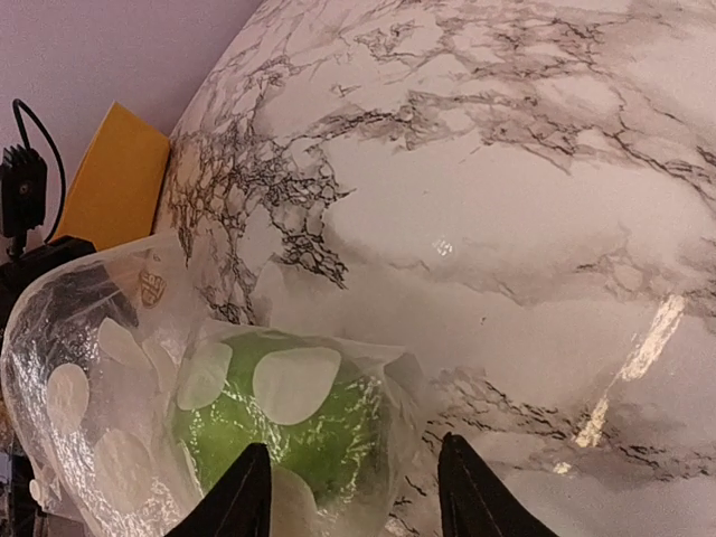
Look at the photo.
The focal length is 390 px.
Query: Which of the two, pixel (337, 286) or pixel (348, 407), is further from the camera?
Result: Pixel (337, 286)
Query: What's the distance from my viewpoint to pixel (354, 176) in centimeters?
Result: Approximately 22.2 cm
Query: Estimate, in the real 3D scene, the distance from pixel (348, 407) to pixel (307, 79). (in centimeters)
Result: Approximately 29.6 cm
Query: Please tell me the depth of pixel (290, 235) as seen from the camera. (in centimeters)
Result: Approximately 24.3 cm
Query: Checking: how far is pixel (529, 342) from my camera right now in centimeters?
Result: Approximately 12.7 cm
Query: Is pixel (307, 79) more remote from the camera than pixel (527, 496)?
Result: Yes
Query: How far is it from pixel (290, 235) over to pixel (527, 496) in centimeters?
Result: Approximately 19.5 cm
